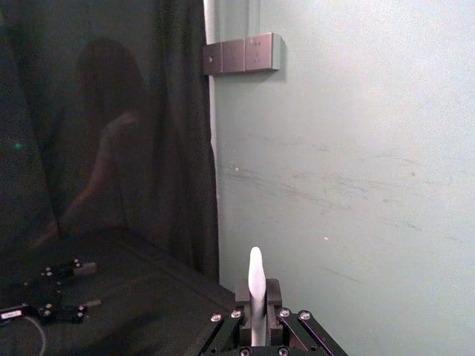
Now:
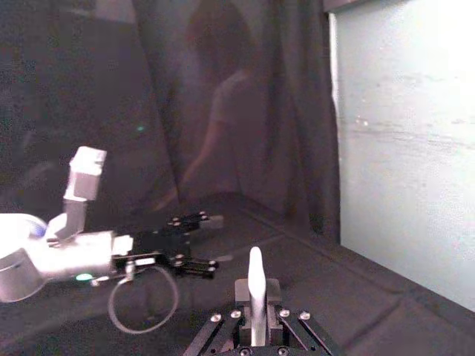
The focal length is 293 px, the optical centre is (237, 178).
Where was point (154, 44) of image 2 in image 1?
[36, 82]
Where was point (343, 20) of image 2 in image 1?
[219, 84]
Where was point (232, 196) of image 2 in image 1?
[116, 231]
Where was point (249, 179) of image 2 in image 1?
[135, 214]
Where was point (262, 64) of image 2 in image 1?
[150, 110]
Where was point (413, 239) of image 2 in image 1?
[272, 266]
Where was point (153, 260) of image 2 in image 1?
[19, 312]
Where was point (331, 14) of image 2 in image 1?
[210, 76]
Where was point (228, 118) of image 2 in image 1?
[115, 156]
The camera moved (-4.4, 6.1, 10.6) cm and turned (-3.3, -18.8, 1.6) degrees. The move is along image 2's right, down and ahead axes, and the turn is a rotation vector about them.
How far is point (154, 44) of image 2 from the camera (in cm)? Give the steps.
Same point in image 1: (36, 82)
Lens distortion: small
Corrected for the turn = (36, 82) rotated by (3.3, 18.8, -1.6) degrees = (150, 82)
Shift in y = 82 − 44 = 38 px
Pixels from centre = 82 − 178 = -96 px
Depth = (focal length × move down − pixels from centre × move ahead) / shift = (293 × 6.1 − (-96) × 10.6) / 38 = (1787.3 − (-1017.6)) / 38 = 2804.9 / 38 = 73.8 cm
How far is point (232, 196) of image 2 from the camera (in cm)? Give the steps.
Same point in image 1: (116, 231)
Lens distortion: small
Corrected for the turn = (116, 231) rotated by (3.3, 18.8, -1.6) degrees = (220, 212)
Shift in y = 212 − 196 = 16 px
Pixels from centre = 212 − 178 = 34 px
Depth = (focal length × move down − pixels from centre × move ahead) / shift = (293 × 6.1 − 34 × 10.6) / 16 = (1787.3 − 360.4) / 16 = 1426.9 / 16 = 89.2 cm
